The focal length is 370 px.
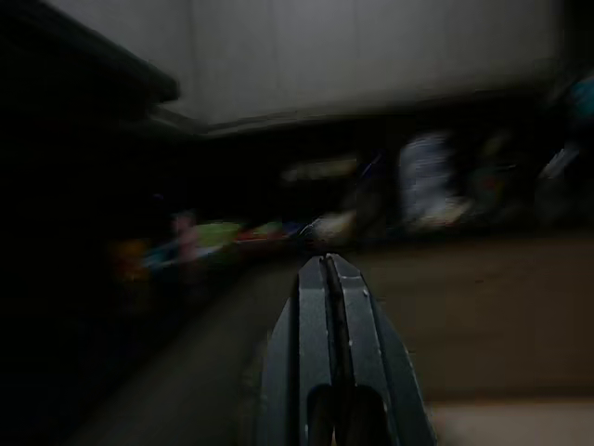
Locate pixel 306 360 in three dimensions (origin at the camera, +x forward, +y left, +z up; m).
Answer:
(0.072, -0.002, -0.027)

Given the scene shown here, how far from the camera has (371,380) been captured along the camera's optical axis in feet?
0.226

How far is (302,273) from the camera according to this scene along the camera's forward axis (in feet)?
0.309

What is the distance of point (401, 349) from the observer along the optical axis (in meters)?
0.075

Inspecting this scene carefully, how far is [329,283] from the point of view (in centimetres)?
9.0

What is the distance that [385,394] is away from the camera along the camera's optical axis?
0.068m

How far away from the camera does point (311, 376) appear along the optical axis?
0.229 ft

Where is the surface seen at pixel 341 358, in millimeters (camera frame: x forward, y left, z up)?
(73, -8, -26)

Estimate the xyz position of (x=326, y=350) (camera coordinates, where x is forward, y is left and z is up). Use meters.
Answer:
(0.075, -0.005, -0.026)

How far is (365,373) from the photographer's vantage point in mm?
70

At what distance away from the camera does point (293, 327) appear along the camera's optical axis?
8.0cm

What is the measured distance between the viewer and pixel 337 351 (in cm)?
7.4
